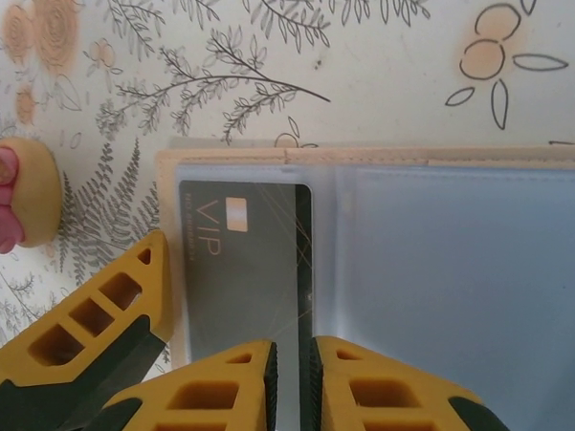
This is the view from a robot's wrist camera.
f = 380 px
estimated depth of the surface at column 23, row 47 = 0.207 meters.
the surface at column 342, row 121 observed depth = 0.109 meters.
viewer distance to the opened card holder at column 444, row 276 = 0.094 meters.
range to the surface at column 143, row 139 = 0.161 meters.
